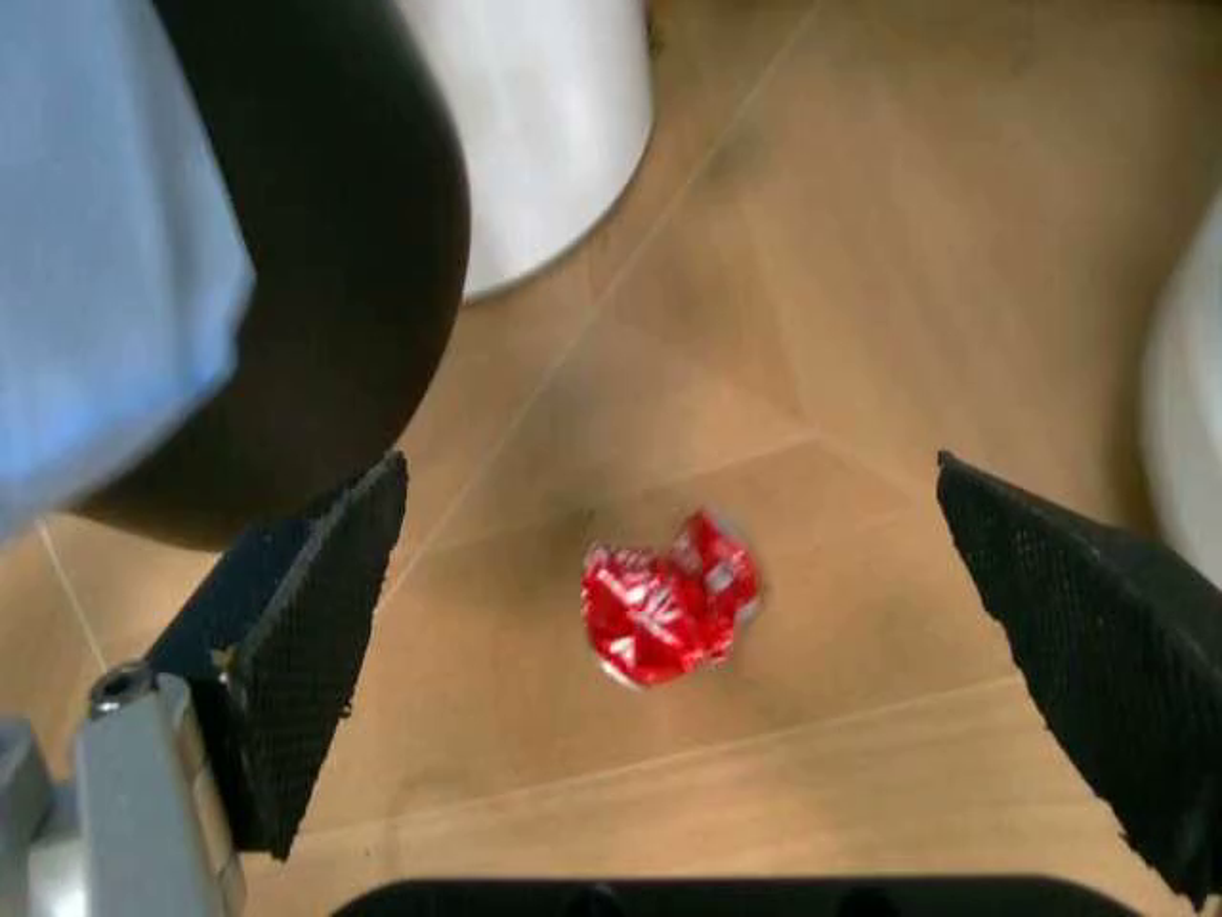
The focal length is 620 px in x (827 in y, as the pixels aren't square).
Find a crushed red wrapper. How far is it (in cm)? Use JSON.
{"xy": [663, 616], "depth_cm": 34.5}
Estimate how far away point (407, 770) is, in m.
0.392
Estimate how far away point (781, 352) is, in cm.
45.9
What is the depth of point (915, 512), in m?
0.377
